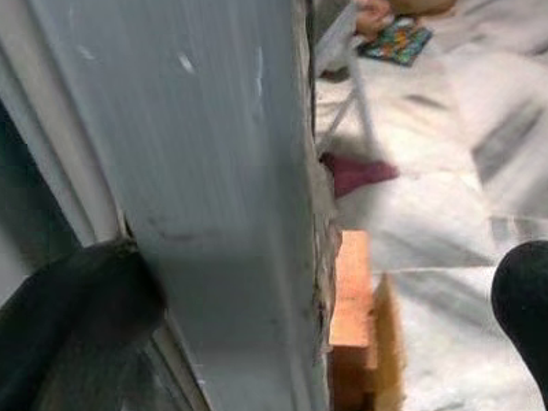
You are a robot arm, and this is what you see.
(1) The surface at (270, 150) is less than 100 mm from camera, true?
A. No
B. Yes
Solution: B. Yes
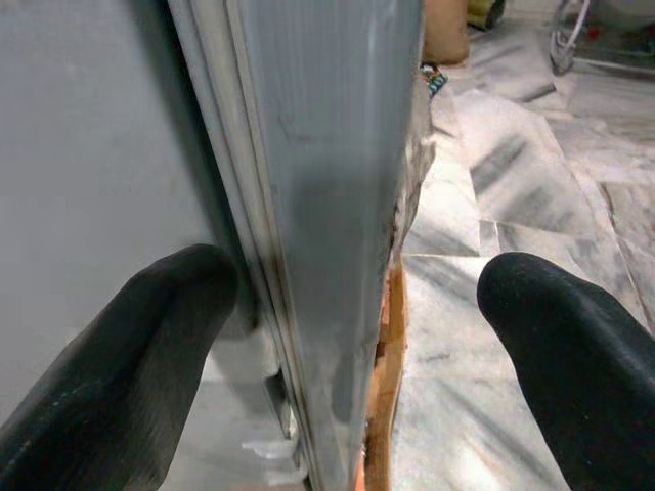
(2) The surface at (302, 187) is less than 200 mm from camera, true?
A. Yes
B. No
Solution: A. Yes
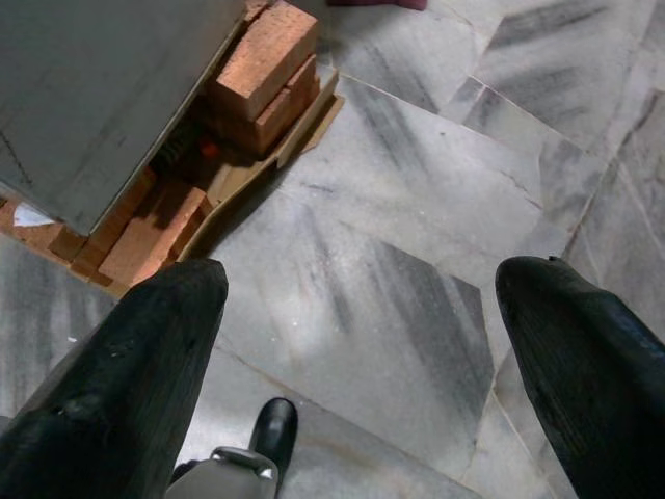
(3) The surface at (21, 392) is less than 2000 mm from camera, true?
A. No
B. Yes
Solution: B. Yes
